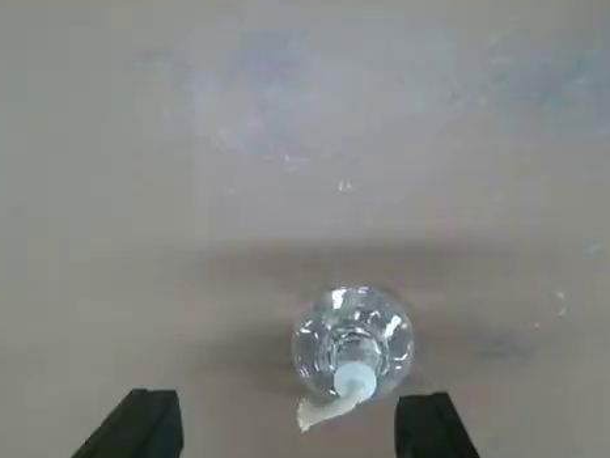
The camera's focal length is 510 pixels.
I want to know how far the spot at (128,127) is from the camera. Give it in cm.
~35.3 centimetres

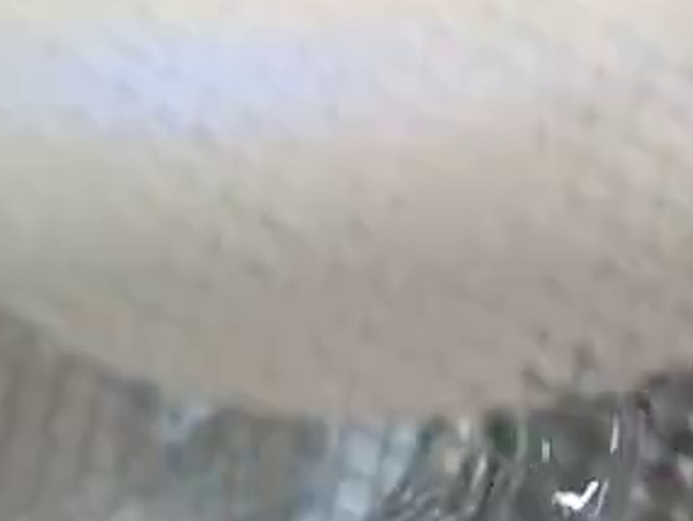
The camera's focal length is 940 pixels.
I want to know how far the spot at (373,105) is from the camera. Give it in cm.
~5.6 centimetres

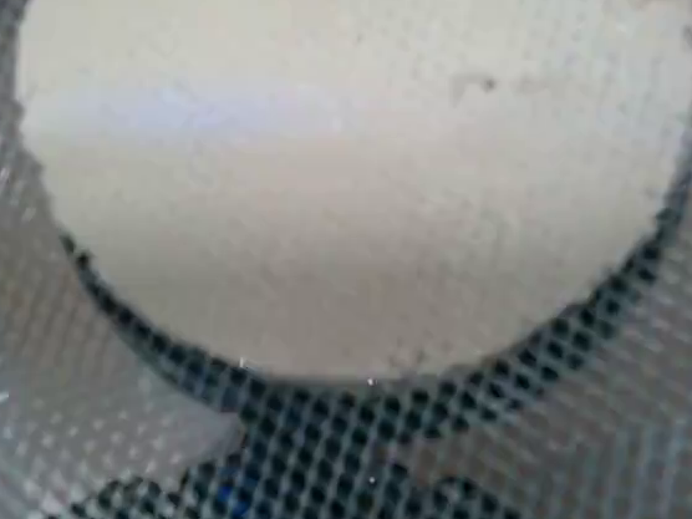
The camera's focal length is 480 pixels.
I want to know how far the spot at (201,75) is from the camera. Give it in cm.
~6.1 centimetres

